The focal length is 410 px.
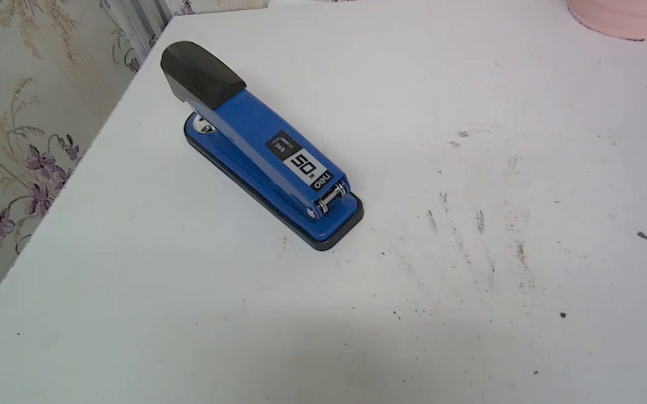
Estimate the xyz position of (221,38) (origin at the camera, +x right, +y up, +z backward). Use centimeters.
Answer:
(-9.3, 14.1, -38.6)

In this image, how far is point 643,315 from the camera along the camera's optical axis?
16.9 cm

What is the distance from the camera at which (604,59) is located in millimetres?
273

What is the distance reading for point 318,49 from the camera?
0.35m

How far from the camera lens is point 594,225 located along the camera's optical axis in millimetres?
200

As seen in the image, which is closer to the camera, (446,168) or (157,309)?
(157,309)

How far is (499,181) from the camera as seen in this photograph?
228 mm

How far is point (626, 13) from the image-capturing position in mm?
271

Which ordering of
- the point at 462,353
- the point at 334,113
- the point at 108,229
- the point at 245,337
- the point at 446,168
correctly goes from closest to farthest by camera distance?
the point at 462,353, the point at 245,337, the point at 446,168, the point at 108,229, the point at 334,113

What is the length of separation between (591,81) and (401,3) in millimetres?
174

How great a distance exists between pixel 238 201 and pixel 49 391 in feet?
0.43

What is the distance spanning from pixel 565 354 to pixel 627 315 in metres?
0.03

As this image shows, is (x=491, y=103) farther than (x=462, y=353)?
Yes

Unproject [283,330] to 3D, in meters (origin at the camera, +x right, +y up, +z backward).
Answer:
(-0.019, -0.059, -0.198)

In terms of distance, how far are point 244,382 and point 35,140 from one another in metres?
0.29

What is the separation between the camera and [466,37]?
0.32 meters

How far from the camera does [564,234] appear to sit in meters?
0.20

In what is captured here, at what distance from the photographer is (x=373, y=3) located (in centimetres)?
37.5

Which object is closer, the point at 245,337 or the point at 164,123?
the point at 245,337

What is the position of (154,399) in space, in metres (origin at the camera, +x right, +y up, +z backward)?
(-0.078, -0.086, -0.190)

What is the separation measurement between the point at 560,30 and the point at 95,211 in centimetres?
35.5

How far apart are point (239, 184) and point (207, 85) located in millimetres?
58

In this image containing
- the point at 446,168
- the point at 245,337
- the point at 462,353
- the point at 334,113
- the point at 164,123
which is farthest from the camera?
the point at 164,123
